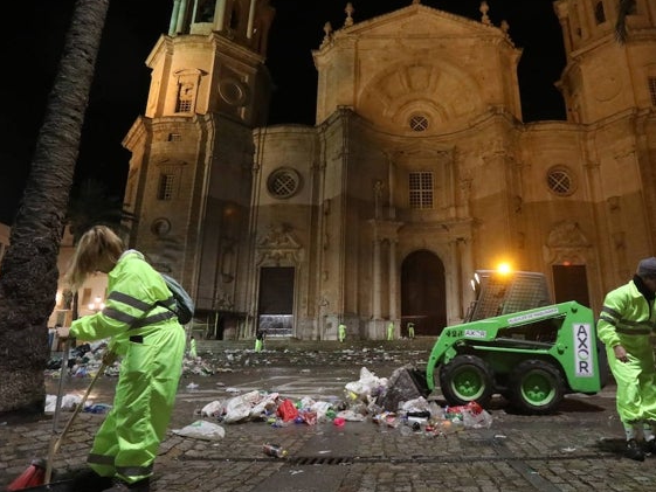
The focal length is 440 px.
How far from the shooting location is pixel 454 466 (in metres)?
3.79

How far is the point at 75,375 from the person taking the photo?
11.4 metres

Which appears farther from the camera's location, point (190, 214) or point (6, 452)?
point (190, 214)

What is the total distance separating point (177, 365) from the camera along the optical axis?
336cm

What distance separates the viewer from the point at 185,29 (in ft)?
98.3

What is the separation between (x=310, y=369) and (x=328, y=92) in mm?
20255

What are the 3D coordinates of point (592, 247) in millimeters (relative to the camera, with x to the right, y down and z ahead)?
(14711, 74, 23754)

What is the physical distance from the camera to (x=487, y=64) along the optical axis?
2684cm

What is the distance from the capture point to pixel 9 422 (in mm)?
4474

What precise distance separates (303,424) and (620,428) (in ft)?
13.3

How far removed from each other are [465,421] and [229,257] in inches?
835

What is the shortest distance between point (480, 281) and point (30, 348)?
7049 mm

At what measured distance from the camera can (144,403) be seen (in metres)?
3.13

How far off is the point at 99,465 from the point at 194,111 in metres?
27.1

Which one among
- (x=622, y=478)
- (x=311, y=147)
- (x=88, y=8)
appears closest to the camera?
(x=622, y=478)

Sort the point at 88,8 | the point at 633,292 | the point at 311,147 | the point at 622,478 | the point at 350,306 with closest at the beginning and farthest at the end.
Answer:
the point at 622,478
the point at 633,292
the point at 88,8
the point at 350,306
the point at 311,147

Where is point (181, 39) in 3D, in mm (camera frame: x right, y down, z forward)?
(-9418, -13369, 28773)

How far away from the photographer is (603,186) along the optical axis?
79.8 ft

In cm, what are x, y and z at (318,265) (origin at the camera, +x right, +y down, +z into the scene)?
(-50, 113, 2457)

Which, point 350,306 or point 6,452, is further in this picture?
point 350,306

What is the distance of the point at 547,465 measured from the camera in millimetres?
3751

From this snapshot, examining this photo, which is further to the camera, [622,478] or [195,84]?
[195,84]

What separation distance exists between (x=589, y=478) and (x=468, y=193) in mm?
22965
